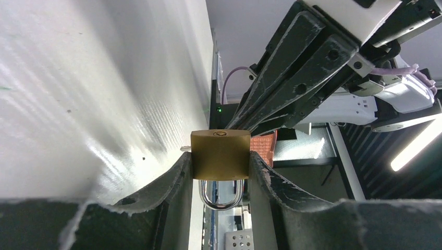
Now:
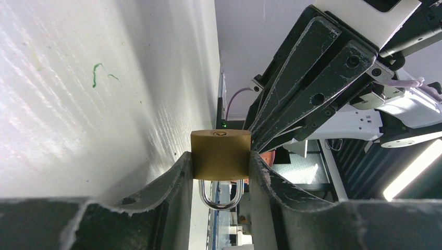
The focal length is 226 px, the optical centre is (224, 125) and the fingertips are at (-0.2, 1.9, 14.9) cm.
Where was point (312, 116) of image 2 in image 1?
[301, 104]
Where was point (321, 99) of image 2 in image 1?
[304, 89]
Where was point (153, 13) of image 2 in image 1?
out of view
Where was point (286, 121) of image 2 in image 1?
[271, 108]
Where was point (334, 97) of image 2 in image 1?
[318, 87]
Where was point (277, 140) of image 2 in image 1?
[264, 127]
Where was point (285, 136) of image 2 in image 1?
[274, 123]
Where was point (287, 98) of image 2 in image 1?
[273, 87]
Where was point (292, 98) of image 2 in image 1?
[277, 87]
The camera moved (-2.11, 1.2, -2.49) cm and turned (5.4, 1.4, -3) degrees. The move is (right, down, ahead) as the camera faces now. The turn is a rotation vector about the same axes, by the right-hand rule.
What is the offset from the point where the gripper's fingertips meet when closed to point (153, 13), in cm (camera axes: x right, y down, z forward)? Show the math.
Same point in image 1: out of view, so can't triangulate
Estimated depth ≈ 14.0 cm
Right of the camera = (x - centre x) · depth / focal length = (153 - 224) · 14.0 / 226 = -4.4 cm
Down from the camera = (y - centre y) · depth / focal length = (13 - 125) · 14.0 / 226 = -6.9 cm
From the fingertips = (right, down, depth) - fingertips = (-4.4, -6.9, 14.0) - (-0.2, 1.9, 14.9) = (-4.2, -8.8, -0.9) cm
Between the fingers? no
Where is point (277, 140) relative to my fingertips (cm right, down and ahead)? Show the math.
Same point in image 1: (264, 127)
Lens distortion: small
With the camera's turn undone = (264, 127) rotated by (-5.4, -1.4, 3) degrees = (258, 150)
Shift in x = 258 - 277 = -19 px
Pixels from centre = 258 - 224 = 34 px
Depth = (focal length · move right - pixels from centre · move ahead) / shift = (226 · (-2.11) - 34 · (-2.49)) / (-19) = (-476.86 - (-84.66)) / (-19) = -392.2 / (-19) = 20.6 cm
Right of the camera = (x - centre x) · depth / focal length = (277 - 224) · 20.6 / 226 = 4.8 cm
Down from the camera = (y - centre y) · depth / focal length = (140 - 125) · 20.6 / 226 = 1.4 cm
From the fingertips = (right, down, depth) - fingertips = (4.8, 1.4, 20.6) - (-0.2, 1.9, 14.9) = (5.0, -0.5, 5.7) cm
Between the fingers? no
